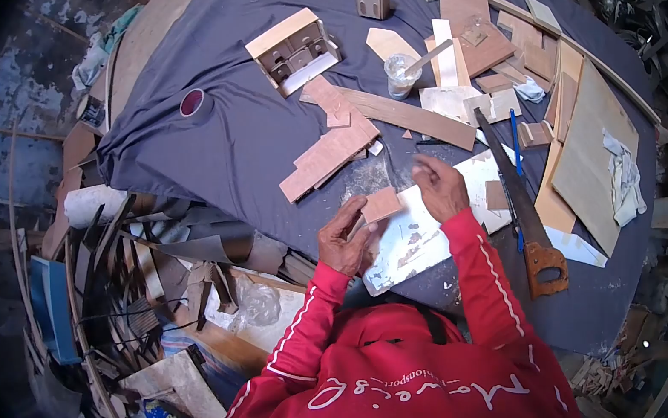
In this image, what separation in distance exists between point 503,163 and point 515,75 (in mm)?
263

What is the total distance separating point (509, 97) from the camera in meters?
0.451

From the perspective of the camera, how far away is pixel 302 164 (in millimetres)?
518

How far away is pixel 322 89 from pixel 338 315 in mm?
480

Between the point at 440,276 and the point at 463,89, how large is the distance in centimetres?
40.5

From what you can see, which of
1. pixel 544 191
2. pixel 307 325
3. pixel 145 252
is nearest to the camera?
pixel 307 325

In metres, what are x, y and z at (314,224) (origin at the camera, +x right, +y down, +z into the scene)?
(-0.040, 0.032, 0.531)

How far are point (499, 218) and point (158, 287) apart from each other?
1.300 m

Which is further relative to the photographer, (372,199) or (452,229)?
(372,199)

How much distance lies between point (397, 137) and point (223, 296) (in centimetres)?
93.7

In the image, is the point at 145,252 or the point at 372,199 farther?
the point at 145,252

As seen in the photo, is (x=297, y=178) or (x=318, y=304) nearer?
(x=318, y=304)

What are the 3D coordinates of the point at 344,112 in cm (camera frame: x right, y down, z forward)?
(1.8, -19.6, 50.7)

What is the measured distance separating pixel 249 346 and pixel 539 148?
1.260m

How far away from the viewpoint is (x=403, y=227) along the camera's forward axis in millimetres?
483

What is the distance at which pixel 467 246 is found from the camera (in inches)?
12.62

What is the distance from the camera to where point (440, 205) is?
1.148ft

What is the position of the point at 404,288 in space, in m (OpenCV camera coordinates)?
(0.138, 0.159, 0.492)

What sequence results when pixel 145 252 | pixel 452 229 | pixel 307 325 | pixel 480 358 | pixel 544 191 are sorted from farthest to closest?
pixel 145 252 → pixel 544 191 → pixel 307 325 → pixel 452 229 → pixel 480 358

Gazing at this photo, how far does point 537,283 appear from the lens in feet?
1.377

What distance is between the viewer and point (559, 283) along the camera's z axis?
401mm

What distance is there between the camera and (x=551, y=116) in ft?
1.375

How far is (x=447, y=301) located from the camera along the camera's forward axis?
1.553 feet
